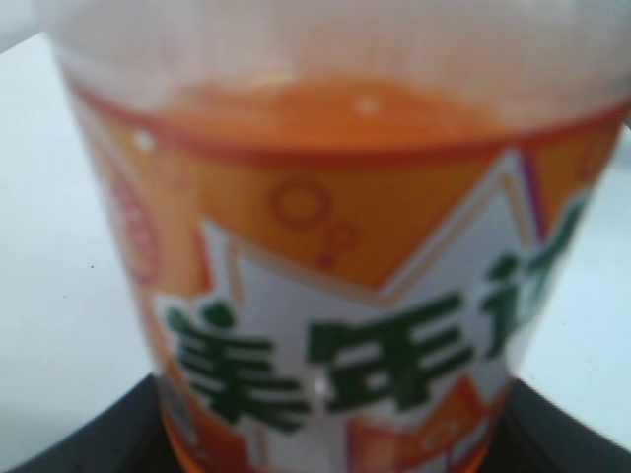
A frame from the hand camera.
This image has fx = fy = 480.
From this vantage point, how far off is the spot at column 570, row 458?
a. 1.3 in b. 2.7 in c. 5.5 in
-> b. 2.7 in
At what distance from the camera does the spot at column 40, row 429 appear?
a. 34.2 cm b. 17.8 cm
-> b. 17.8 cm
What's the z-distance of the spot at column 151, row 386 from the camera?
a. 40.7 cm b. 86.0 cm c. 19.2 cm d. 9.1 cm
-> d. 9.1 cm
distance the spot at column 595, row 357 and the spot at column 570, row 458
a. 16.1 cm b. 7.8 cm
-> a. 16.1 cm
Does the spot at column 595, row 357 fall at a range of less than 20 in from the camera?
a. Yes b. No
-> a. Yes
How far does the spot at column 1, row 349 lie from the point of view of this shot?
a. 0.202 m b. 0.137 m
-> a. 0.202 m
